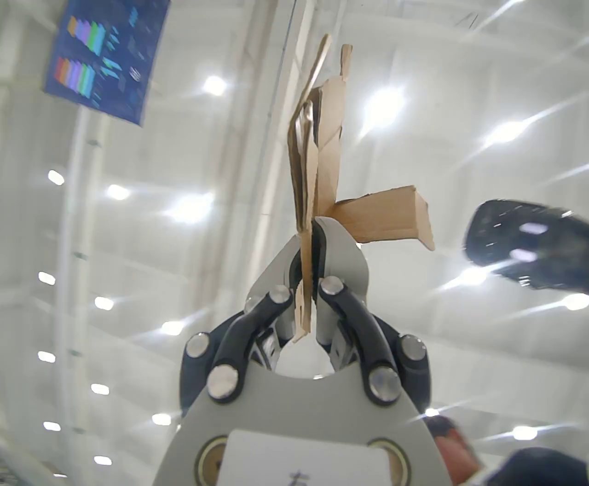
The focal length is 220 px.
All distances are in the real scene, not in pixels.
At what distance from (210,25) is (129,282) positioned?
4.380m

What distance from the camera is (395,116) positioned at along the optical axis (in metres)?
3.114

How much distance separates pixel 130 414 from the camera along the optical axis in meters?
3.887

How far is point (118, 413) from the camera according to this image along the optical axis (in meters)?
3.883

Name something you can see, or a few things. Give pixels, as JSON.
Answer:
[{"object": "carton", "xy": [321, 152]}]

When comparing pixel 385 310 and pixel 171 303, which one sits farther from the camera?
pixel 171 303

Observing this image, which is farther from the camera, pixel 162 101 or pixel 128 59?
pixel 162 101

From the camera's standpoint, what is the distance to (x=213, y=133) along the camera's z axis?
131.27 inches

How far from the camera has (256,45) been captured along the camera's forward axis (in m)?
3.352

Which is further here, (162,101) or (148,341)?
(148,341)

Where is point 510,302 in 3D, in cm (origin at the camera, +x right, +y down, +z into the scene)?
(289.0, 94.4, 294.0)

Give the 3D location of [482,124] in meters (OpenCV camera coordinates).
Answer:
(2.456, -1.478, 2.903)

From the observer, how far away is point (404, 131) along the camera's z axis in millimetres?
3106

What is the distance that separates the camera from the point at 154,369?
381.2cm

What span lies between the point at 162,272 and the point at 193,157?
197.2 cm

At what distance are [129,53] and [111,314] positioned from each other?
410.2 cm

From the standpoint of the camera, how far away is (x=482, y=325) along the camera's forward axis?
302.6 centimetres

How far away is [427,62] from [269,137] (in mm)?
2445
